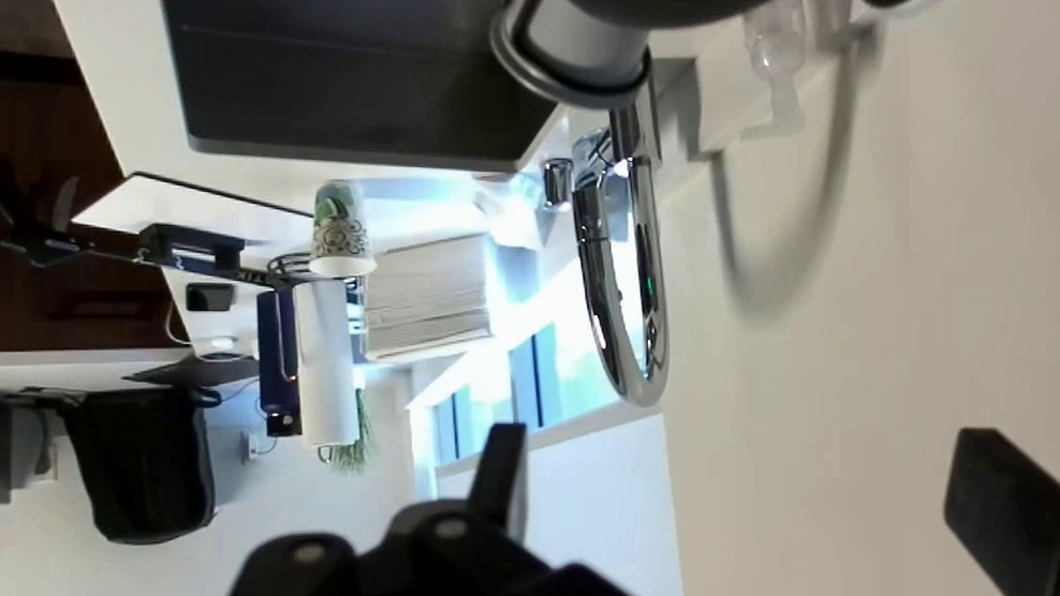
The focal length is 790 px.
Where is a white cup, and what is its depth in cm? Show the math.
Position in the image: (342, 256)
Edge pixels: (342, 181), (342, 278)
Span in pixels = 278 - 181 = 97 px
Real span ≈ 12.6 cm
Distance = focal length × real span / span in pixels = 790 × 12.6 / 97 = 102.6 cm
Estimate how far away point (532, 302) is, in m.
1.286
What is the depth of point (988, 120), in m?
0.544
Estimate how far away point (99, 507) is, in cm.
220.1
